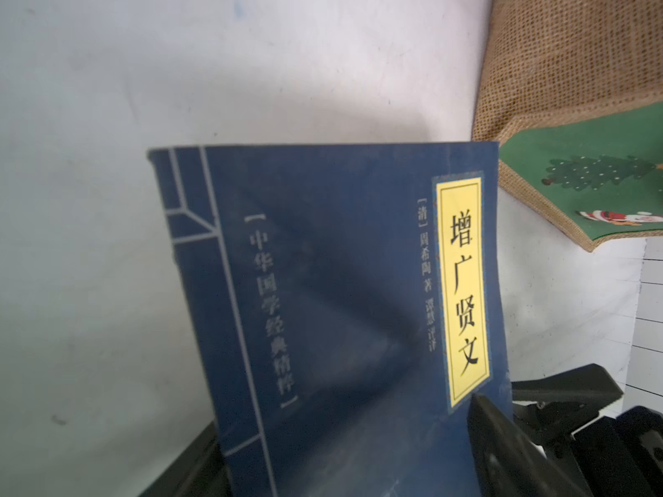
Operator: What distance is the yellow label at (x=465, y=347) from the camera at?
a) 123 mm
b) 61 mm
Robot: a
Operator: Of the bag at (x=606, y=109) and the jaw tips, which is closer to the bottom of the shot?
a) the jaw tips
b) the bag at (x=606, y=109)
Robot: a
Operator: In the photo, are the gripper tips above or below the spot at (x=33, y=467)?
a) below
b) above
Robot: b
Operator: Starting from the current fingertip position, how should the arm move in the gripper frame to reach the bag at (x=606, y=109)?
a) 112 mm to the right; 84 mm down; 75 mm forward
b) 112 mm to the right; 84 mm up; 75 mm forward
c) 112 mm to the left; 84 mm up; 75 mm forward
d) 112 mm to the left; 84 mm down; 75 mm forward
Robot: b
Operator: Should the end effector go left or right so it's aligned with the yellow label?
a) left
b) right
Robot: b
